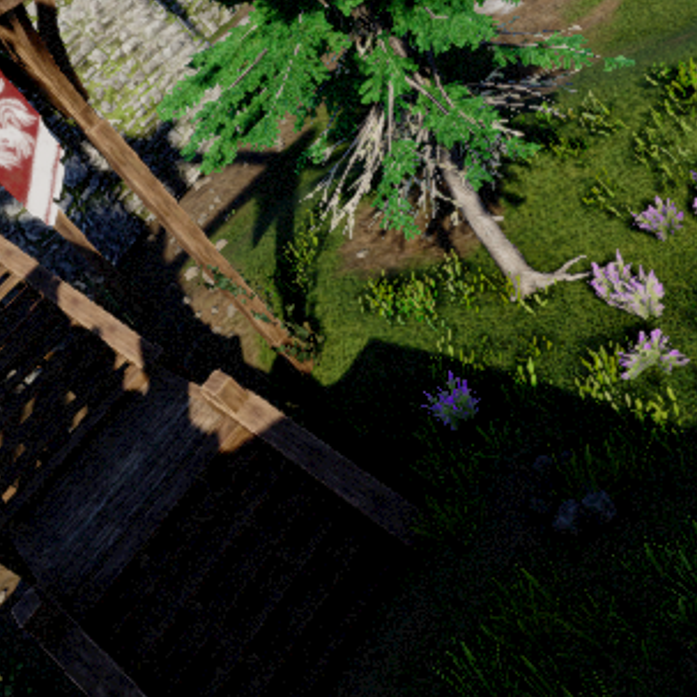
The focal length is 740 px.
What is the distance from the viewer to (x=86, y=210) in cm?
1879

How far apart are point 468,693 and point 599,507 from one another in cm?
192

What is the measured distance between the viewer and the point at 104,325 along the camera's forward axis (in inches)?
455

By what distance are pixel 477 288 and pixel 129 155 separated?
5.30 meters

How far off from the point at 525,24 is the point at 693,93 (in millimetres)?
7507

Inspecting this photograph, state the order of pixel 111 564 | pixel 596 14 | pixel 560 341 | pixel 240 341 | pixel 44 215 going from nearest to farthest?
pixel 44 215 < pixel 111 564 < pixel 560 341 < pixel 240 341 < pixel 596 14

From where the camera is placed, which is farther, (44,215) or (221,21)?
(221,21)

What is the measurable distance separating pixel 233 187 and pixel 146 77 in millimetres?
5417

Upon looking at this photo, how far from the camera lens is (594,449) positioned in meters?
7.14

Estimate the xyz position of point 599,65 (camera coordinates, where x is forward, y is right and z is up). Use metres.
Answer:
(13.92, 4.92, 5.61)

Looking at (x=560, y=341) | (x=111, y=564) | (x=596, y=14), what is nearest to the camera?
(x=111, y=564)

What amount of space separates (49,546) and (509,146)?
7.45m

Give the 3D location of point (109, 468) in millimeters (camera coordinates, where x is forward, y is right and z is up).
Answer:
(10120, -3218, -1520)

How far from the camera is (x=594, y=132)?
38.6 feet

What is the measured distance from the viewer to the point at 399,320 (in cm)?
1043

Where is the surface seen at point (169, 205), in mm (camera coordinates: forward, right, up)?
(9154, -2296, 1858)

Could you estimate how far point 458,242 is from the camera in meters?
12.2

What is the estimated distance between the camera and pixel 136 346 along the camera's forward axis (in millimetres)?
11318

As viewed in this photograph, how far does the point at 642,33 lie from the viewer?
14.4 metres

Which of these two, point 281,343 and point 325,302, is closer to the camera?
point 281,343

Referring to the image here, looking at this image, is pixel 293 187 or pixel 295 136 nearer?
pixel 293 187

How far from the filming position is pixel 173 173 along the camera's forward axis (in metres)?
21.5

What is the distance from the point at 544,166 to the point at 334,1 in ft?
19.0
